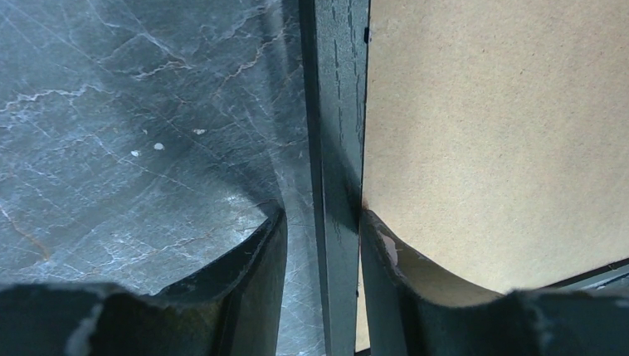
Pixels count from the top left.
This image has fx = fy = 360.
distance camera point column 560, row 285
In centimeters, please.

26.5 cm

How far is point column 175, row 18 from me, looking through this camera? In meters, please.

0.093 m

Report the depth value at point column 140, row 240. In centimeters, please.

13.7 cm

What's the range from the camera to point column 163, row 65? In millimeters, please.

99 mm

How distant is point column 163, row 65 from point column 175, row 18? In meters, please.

0.013 m

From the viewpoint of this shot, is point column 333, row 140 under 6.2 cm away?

No

